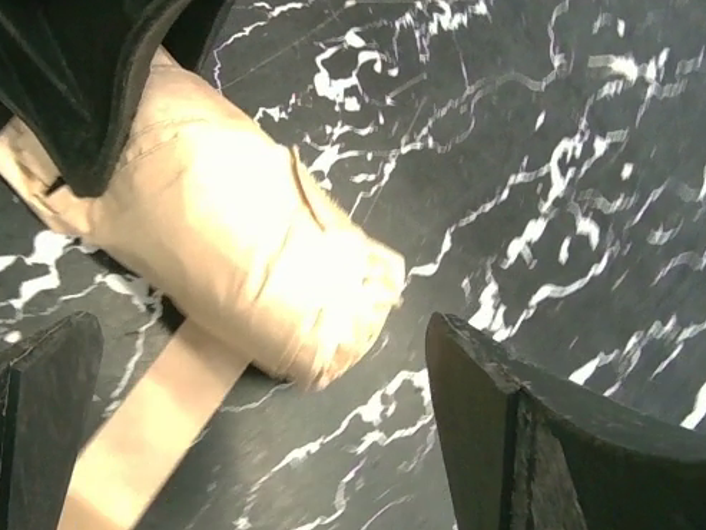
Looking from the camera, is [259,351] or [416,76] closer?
[259,351]

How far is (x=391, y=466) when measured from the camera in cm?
25.9

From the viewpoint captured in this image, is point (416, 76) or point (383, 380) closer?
point (383, 380)

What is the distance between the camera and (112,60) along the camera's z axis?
0.160m

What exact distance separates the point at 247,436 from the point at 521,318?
14.2 cm

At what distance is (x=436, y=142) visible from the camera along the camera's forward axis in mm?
303

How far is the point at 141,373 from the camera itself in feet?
0.741

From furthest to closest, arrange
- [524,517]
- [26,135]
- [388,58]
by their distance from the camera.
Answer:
[388,58] → [26,135] → [524,517]

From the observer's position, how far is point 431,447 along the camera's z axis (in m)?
0.269

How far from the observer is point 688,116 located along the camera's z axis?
38.1 centimetres

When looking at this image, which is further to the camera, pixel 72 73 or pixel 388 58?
pixel 388 58

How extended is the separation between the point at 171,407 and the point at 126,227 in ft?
0.230

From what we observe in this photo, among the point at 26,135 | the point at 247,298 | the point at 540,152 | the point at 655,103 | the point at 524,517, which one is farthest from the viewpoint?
the point at 655,103

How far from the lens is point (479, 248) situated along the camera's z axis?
0.300m

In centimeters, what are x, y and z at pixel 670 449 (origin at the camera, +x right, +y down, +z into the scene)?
(3.2, 1.9, 6.6)

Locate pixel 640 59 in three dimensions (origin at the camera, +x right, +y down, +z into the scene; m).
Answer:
(0.166, -0.120, 0.375)

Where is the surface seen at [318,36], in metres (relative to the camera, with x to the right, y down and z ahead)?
(-0.017, -0.107, 0.288)

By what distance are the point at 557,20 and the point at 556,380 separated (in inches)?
12.08

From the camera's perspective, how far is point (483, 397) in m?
0.108

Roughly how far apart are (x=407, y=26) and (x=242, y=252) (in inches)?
6.95

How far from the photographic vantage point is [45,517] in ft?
0.359

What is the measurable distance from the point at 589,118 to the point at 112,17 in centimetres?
27.3

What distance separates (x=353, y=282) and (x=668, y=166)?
9.73 inches
